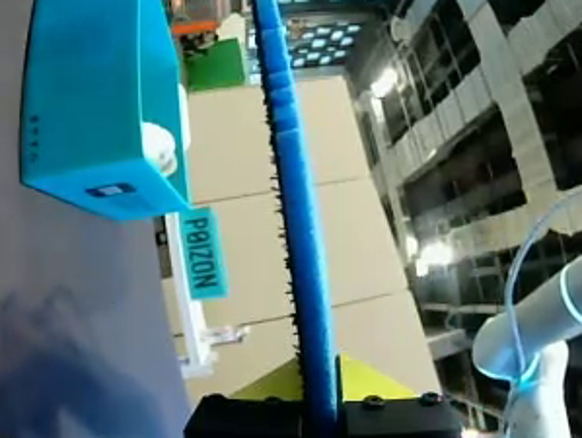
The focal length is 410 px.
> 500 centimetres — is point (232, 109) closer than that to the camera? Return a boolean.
true
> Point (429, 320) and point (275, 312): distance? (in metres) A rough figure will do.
about 5.36 metres
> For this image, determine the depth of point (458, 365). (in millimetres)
about 6410 millimetres
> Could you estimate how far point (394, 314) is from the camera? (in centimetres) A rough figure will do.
about 233 centimetres
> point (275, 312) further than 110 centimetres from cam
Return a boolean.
true
